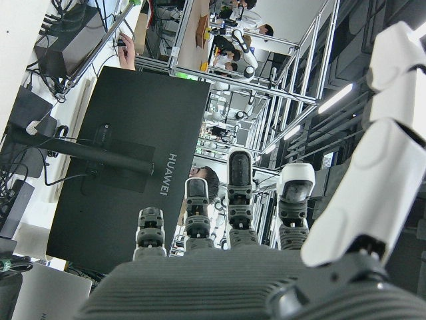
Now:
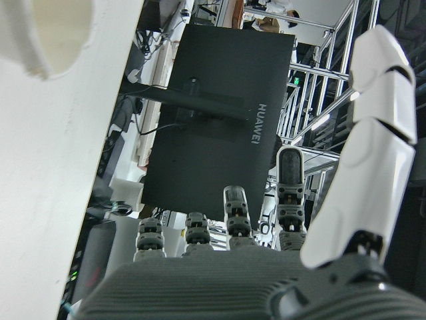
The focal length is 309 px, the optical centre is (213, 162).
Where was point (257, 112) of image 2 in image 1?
[168, 162]
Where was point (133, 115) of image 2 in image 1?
[48, 158]
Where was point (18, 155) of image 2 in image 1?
out of view
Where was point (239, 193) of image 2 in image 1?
moved
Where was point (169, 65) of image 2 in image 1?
hidden
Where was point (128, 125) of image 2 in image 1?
[41, 169]
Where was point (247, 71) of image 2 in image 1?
[160, 118]
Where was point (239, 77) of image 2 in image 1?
[152, 124]
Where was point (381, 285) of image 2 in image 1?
on the gripper
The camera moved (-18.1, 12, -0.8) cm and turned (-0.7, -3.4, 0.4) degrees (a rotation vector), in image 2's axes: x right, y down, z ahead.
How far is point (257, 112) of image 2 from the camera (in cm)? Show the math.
Same point in image 1: (168, 162)
Lens distortion: small
With the camera's turn undone = (168, 162) rotated by (0.7, 3.4, -0.4) degrees = (187, 158)
Disparity in x = 187 - 257 = -70 px
Pixels from centre = 187 - 213 = -26 px
Depth = (focal length · move right - pixels from centre · move ahead) / disparity = (309 · (-18.1) - (-26) · (-0.8)) / (-70) = (-5592.9 - 20.8) / (-70) = -5613.7 / (-70) = 80.2 cm
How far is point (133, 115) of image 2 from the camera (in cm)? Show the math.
Same point in image 1: (48, 158)
Lens distortion: small
With the camera's turn undone = (48, 158) rotated by (0.7, 3.4, -0.4) degrees = (71, 155)
Disparity in x = 71 - 133 = -62 px
Pixels from centre = 71 - 213 = -142 px
Depth = (focal length · move right - pixels from centre · move ahead) / disparity = (309 · (-18.1) - (-142) · (-0.8)) / (-62) = (-5592.9 - 113.6) / (-62) = -5706.5 / (-62) = 92.0 cm
